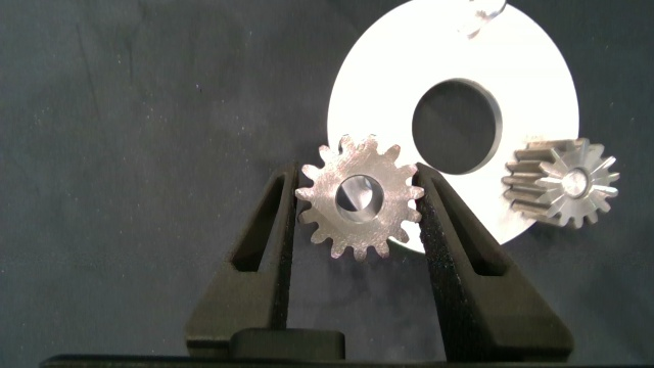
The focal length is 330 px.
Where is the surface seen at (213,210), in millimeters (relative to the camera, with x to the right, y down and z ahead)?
(-61, 14, 177)

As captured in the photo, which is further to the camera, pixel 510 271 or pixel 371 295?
pixel 371 295

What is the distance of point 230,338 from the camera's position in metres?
0.065

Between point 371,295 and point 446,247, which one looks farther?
point 371,295

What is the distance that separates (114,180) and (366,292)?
14.8 cm

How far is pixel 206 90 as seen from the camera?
172 millimetres

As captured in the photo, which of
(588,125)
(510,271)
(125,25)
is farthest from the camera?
(588,125)

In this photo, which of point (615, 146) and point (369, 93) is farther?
point (615, 146)

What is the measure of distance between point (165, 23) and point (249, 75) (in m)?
0.050

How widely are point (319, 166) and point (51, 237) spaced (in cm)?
14.4

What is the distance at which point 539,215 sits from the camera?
16.6 centimetres

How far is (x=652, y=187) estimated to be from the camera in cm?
20.1

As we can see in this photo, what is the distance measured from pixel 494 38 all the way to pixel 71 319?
0.886ft

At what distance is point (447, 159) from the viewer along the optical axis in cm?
18.6

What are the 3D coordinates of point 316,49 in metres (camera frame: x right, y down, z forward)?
(-0.006, -0.071, 0.176)

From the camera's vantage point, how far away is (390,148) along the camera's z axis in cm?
10.8

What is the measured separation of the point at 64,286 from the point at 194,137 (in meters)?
0.104

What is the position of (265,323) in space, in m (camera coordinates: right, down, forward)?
(-0.012, 0.028, 0.067)

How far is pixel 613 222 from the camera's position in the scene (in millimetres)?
200

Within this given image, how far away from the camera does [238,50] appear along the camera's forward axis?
17.3 centimetres

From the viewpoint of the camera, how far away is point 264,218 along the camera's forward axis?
9.6cm

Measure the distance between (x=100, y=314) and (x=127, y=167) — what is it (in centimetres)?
8.0

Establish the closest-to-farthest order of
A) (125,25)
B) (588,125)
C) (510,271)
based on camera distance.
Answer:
(510,271)
(125,25)
(588,125)
